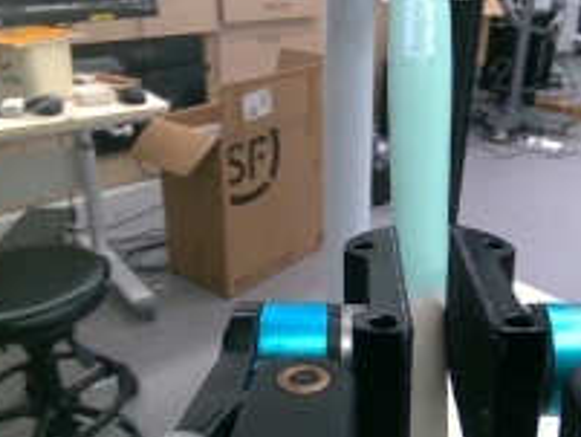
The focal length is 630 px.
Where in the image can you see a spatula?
[417, 108]

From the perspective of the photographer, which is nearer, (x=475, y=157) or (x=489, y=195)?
(x=489, y=195)

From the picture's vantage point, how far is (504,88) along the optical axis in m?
4.143

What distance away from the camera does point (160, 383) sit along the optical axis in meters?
1.641

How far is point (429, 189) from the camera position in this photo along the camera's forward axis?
0.353 feet

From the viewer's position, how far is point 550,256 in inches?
91.57

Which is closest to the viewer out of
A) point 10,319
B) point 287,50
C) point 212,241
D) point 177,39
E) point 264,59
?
point 10,319

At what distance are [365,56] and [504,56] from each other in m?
4.301

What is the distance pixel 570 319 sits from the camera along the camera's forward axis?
75mm

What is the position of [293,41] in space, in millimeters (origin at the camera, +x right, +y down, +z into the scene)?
(24, -885, 3228)

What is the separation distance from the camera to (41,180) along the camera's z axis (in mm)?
1995

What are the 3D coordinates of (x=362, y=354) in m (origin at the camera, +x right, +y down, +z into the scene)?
(0.009, 0.017, 0.075)

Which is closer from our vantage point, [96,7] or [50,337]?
[50,337]

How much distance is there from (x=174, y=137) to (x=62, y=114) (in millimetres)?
345

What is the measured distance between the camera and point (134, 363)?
171.9 centimetres

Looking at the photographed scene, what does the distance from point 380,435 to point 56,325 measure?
1188 mm

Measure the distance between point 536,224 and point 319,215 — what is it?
100.2 centimetres

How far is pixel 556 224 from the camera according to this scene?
257.6 cm
